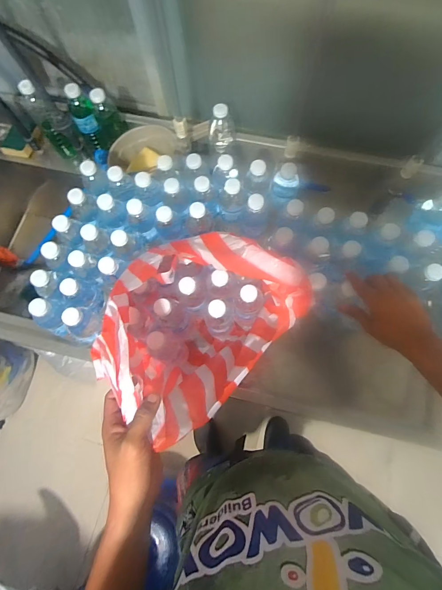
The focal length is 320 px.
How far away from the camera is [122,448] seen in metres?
0.372

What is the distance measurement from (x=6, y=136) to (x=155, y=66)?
49.1 centimetres

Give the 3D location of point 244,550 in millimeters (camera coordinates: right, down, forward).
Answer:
(24, 258, 324)

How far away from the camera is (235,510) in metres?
0.385

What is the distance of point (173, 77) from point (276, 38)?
273 mm

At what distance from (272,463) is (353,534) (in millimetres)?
160

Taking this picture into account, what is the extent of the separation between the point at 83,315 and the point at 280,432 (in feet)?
3.744

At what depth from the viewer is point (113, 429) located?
40.3cm

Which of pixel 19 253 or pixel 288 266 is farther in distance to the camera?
pixel 19 253

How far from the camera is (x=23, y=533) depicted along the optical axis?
1.476 meters

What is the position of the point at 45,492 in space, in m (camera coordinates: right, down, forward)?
(-0.743, 0.835, 1.356)

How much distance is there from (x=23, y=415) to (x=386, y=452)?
1.723 meters

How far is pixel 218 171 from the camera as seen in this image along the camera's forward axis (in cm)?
67.1

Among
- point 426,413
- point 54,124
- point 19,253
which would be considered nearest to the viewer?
point 426,413

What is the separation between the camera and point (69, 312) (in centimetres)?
57.4

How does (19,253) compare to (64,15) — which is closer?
(64,15)

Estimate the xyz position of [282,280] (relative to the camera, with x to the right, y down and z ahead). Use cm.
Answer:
(8.7, -2.0, 45.0)

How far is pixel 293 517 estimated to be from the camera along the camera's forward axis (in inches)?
13.67

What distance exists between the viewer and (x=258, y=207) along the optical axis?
639 millimetres

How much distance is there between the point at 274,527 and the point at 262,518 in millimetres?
19

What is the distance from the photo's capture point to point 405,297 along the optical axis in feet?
1.688

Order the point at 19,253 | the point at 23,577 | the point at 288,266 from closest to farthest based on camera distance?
the point at 288,266, the point at 19,253, the point at 23,577
